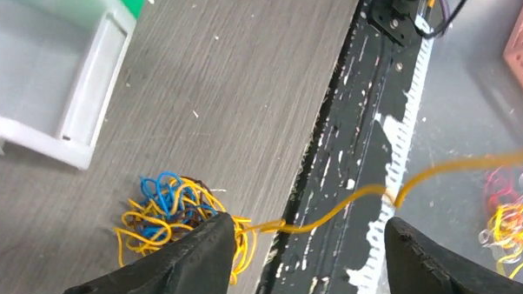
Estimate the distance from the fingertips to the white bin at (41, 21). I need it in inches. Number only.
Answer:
10.5
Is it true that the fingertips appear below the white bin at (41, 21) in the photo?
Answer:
yes
